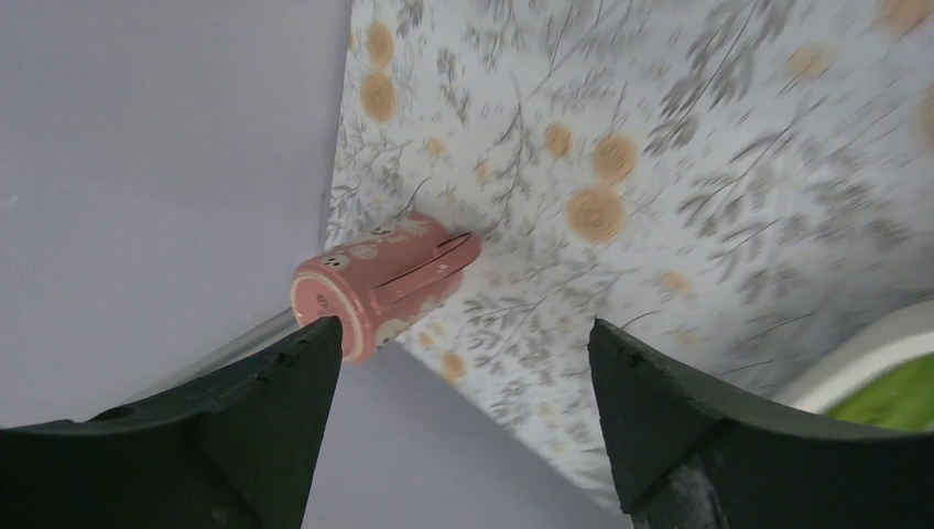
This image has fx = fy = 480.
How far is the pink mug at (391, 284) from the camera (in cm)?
36.8
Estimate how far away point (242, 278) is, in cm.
44.9
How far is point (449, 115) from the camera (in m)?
0.356
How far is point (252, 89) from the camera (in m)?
0.347
